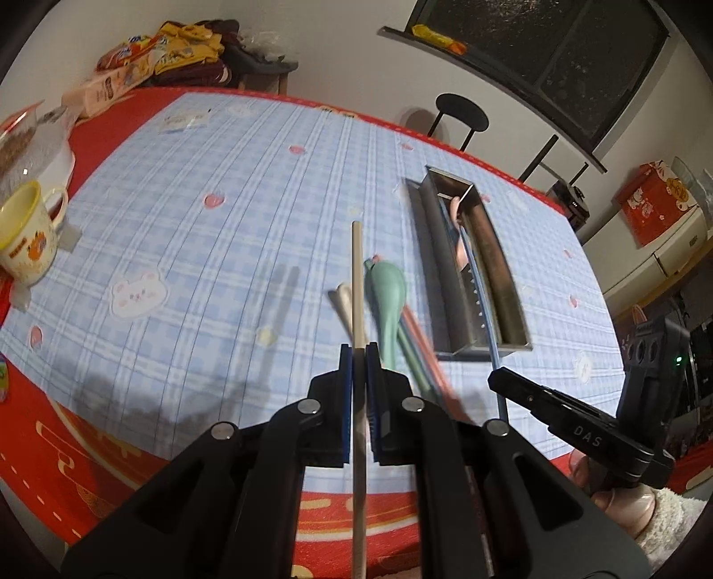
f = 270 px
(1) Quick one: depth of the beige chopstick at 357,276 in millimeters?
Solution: roughly 146 millimeters
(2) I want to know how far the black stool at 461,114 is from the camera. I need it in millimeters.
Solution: roughly 926 millimeters
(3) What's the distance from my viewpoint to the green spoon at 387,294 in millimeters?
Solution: roughly 260 millimeters
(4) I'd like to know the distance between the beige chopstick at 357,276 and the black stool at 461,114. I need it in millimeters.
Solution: roughly 1146 millimeters
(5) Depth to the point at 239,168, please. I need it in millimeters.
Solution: roughly 315 millimeters
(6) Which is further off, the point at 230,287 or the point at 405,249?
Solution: the point at 405,249
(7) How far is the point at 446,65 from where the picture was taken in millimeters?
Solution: roughly 874 millimeters
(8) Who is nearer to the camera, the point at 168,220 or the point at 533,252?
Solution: the point at 168,220
